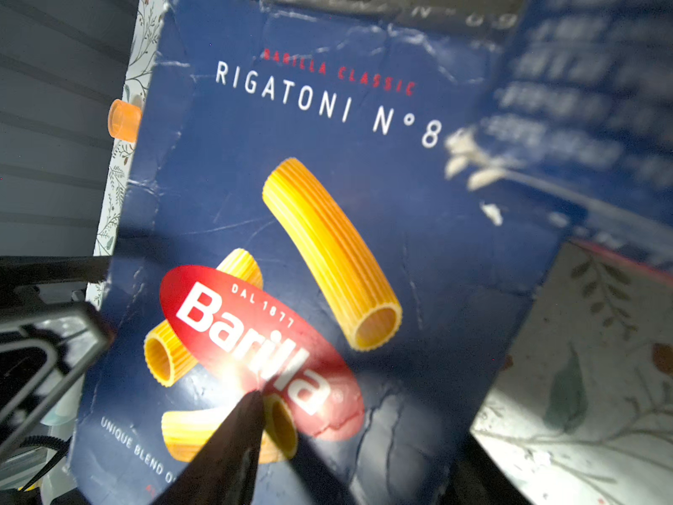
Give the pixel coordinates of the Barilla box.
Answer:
(303, 210)
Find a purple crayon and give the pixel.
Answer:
not visible
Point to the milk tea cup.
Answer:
not found
